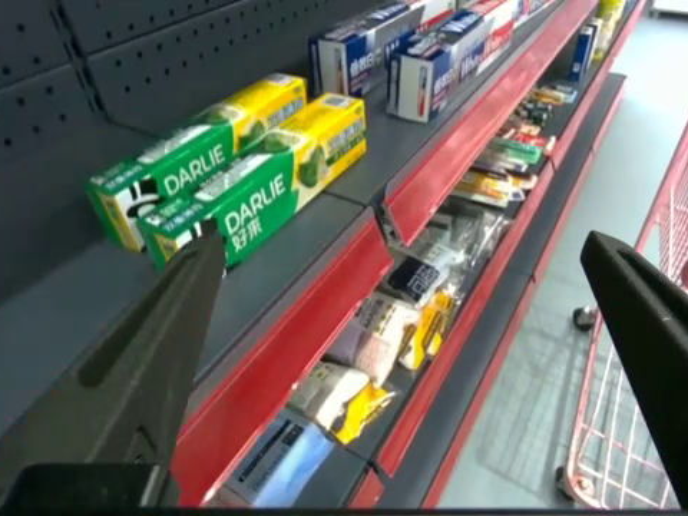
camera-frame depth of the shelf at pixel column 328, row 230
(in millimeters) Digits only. 321
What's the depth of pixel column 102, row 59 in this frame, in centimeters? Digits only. 49.9
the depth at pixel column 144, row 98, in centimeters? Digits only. 54.5
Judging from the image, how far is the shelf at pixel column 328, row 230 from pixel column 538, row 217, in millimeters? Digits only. 1389
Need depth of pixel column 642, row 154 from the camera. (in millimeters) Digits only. 2080
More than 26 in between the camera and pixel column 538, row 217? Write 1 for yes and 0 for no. 1
